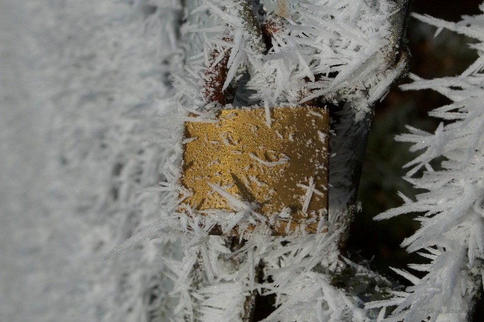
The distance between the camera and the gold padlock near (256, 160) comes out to 150 mm.
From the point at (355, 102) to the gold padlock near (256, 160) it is 38 mm.
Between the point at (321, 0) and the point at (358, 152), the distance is 48 mm.
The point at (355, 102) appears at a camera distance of 166 mm.
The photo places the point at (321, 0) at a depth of 157 mm.
